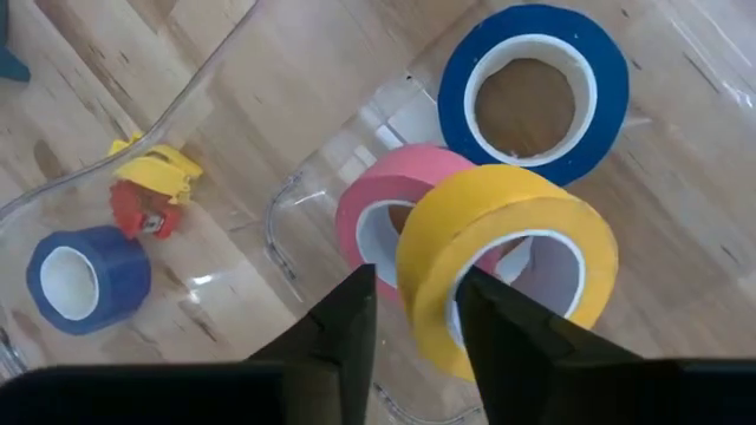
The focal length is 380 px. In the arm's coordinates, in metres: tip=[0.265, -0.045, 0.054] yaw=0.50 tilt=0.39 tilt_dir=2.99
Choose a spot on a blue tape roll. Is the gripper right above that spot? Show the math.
Blue tape roll: pixel (533, 102)
Spot straight below the gripper: (422, 279)
Gap right in the image ≈ 0.030 m
Gap up in the image ≈ 0.057 m
Image right, in the arm's axes = (cos(yaw), sin(yaw)) = (cos(0.50), sin(0.50)) = (0.878, 0.479)
Image up, in the arm's axes = (-sin(yaw), cos(yaw)) = (-0.479, 0.878)
Move = gap right × image right + gap up × image up = 0.030 × (0.878, 0.479) + 0.057 × (-0.479, 0.878) = (-0.001, 0.064) m
New position = tip + move = (0.265, -0.045) + (-0.001, 0.064) = (0.264, 0.019) m
Distance to move = √((-0.001)² + 0.064²) = 0.064 m
Lined up (within 0.02 m)? 0.064 ≥ 0.02, so no
